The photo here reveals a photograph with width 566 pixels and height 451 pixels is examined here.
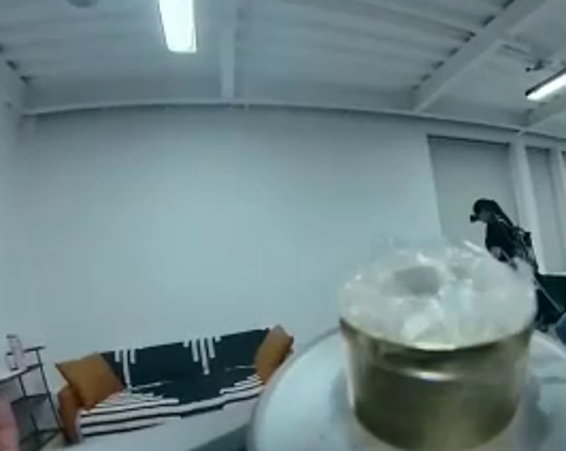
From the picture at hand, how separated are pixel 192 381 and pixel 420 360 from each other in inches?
110.93

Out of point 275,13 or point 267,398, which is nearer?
point 267,398

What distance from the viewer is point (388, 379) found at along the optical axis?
0.194 ft

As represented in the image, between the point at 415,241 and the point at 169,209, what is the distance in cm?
240.7

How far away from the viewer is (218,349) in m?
2.78

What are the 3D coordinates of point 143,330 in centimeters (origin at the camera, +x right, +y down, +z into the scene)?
(-120.5, 84.0, 280.5)

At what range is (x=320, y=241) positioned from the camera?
10.240 feet

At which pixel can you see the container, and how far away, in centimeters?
(439,386), 5.3 centimeters

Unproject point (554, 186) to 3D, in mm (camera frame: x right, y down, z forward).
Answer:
(4055, -709, 3716)

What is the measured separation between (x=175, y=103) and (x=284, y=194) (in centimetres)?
127.3

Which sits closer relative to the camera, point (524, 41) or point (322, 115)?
point (524, 41)

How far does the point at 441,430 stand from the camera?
0.05m

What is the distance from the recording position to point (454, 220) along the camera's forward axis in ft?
11.15

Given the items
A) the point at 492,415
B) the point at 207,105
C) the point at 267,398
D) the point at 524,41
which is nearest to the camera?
the point at 492,415

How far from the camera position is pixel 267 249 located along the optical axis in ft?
10.00

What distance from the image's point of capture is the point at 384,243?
270.9 centimetres

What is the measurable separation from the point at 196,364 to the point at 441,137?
3.55 metres

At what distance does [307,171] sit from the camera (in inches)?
126.91
